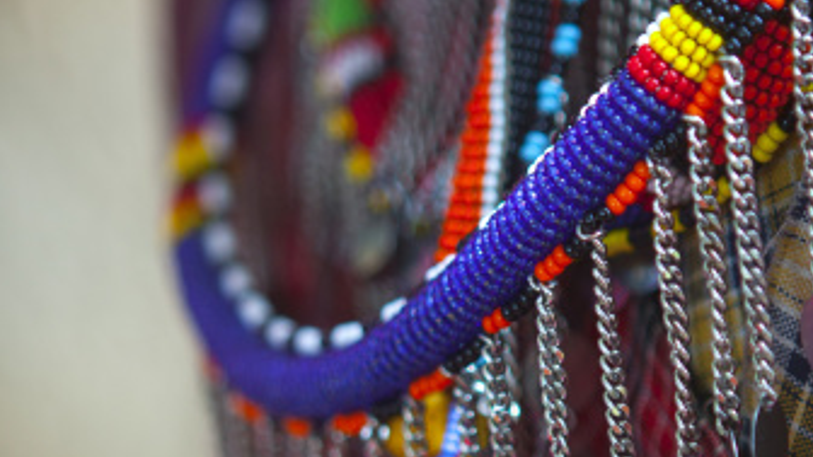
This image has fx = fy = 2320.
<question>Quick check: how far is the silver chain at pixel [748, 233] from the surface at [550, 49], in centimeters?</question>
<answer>6.1</answer>
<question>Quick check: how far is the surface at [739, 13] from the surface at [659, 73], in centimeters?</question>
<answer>1.5</answer>
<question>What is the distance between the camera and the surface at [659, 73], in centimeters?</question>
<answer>34.9</answer>
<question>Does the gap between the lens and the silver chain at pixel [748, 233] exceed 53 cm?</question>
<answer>No.</answer>
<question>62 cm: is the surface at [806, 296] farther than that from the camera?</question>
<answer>No.</answer>
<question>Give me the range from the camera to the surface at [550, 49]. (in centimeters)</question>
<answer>39.5</answer>
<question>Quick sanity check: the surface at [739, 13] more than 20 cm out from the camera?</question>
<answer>Yes.</answer>
